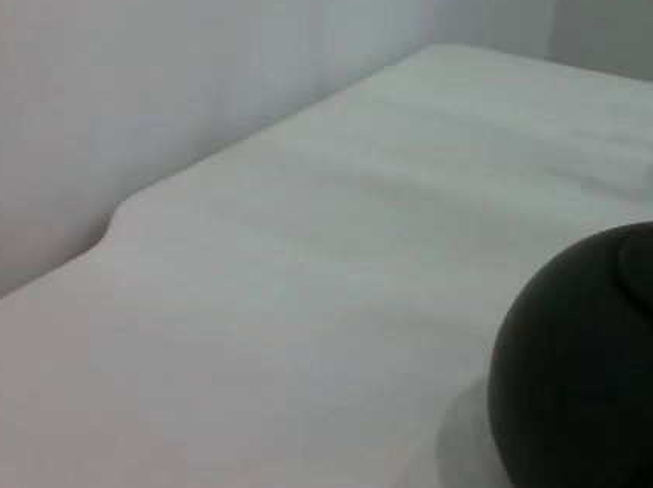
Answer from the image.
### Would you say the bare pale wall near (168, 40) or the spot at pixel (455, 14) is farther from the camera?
the spot at pixel (455, 14)

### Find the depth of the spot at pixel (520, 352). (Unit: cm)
approximately 27.8 cm

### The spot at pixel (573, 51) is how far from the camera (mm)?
approximately 925 mm

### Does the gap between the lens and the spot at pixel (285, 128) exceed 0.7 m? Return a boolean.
false

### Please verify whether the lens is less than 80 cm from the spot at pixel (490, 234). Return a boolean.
true

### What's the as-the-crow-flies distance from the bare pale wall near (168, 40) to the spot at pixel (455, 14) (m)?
approximately 0.338 m

